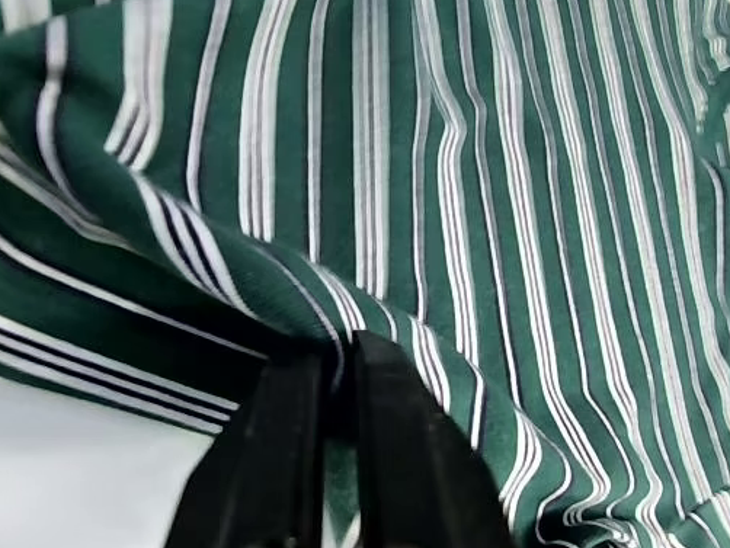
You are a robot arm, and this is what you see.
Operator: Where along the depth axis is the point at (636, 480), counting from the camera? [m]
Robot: 0.179 m.
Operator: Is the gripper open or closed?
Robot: Nearly closed
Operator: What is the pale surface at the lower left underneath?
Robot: The pale surface is under the green and white striped cloth.
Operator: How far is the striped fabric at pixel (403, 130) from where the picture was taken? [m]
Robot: 0.152 m.
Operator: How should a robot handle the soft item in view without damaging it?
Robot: Pinch a fold of the cloth gently and lift it slowly so it doesn't snag or stretch.
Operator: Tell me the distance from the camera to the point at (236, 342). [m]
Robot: 0.108 m.
